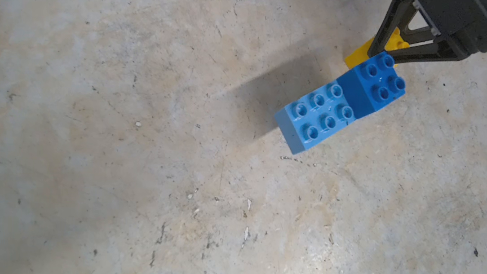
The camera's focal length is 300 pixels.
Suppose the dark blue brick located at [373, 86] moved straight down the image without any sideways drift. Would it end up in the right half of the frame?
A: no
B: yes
B
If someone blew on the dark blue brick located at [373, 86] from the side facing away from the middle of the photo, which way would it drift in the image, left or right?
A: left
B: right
A
